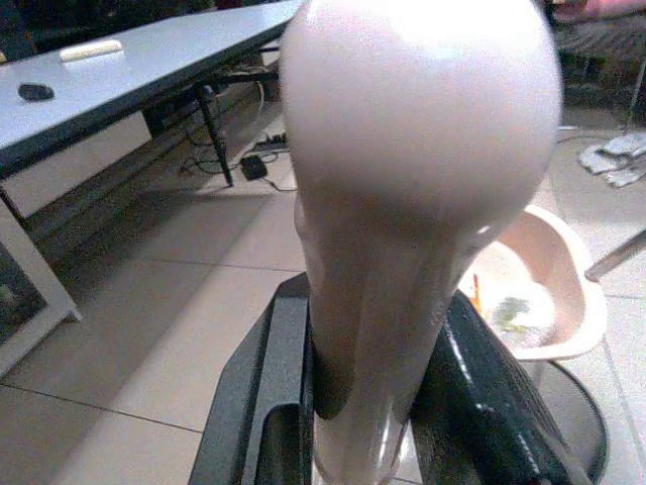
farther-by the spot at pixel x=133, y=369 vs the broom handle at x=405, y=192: 95.2 cm.
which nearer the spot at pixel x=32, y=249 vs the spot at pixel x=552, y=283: The spot at pixel x=552, y=283.
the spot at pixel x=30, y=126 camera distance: 43.7 cm.
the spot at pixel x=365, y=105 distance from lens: 5.2 cm.
